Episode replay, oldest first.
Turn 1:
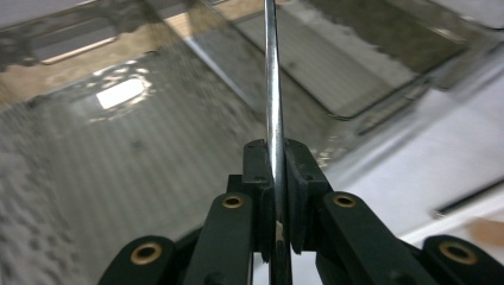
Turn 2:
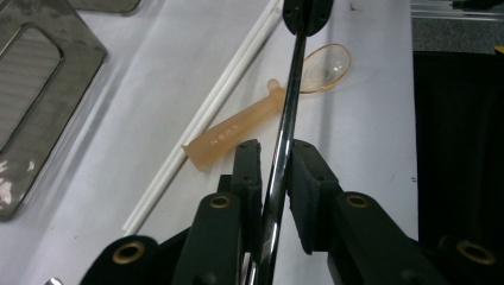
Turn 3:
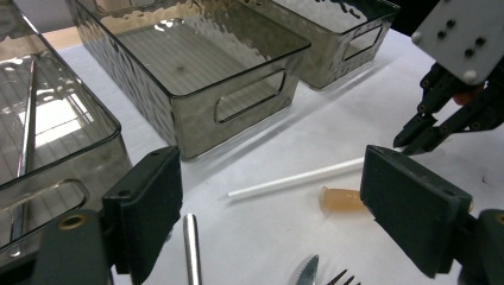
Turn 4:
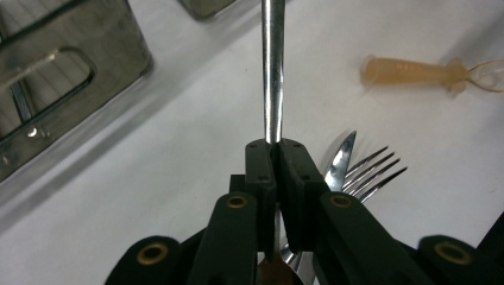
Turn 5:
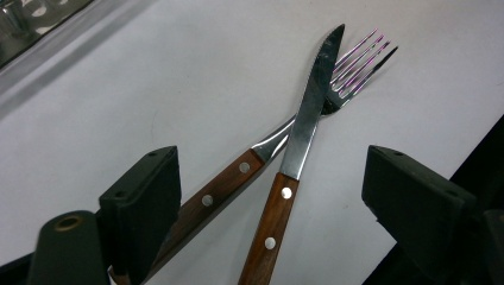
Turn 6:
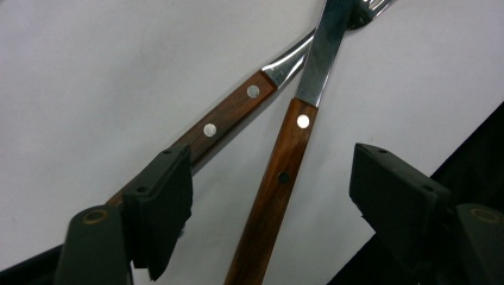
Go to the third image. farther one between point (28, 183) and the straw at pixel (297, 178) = The straw at pixel (297, 178)
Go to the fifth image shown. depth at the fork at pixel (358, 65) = 17.0 cm
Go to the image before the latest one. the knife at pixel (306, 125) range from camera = 15.4 cm
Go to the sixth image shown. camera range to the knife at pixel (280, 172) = 12.0 cm
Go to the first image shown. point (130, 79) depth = 29.8 cm
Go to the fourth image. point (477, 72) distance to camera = 20.7 cm
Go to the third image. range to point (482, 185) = 25.5 cm
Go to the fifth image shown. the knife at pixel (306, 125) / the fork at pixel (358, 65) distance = 5.8 cm
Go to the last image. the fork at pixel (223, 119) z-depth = 12.0 cm
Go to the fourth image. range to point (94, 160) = 15.8 cm
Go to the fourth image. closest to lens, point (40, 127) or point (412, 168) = Point (40, 127)
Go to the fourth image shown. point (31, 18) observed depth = 17.0 cm
